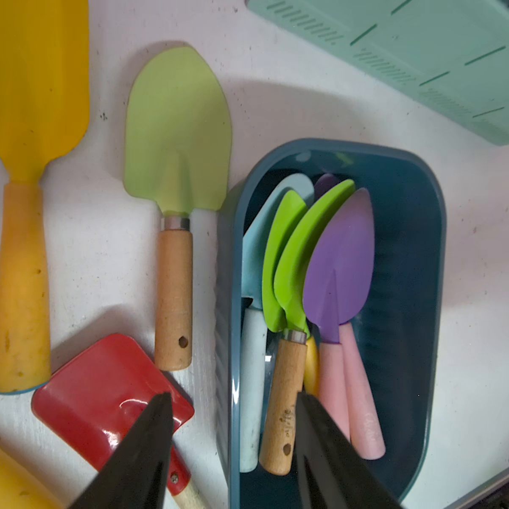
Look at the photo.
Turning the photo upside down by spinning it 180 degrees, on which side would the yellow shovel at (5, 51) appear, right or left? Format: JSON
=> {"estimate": "right"}
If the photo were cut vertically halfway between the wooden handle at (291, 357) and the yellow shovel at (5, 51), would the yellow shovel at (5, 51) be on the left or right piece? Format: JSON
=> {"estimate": "left"}
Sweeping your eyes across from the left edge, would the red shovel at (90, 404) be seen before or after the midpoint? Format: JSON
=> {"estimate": "before"}
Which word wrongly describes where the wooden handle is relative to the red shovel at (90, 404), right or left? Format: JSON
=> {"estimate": "left"}
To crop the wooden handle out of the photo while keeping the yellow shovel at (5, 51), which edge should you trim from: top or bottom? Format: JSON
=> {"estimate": "bottom"}
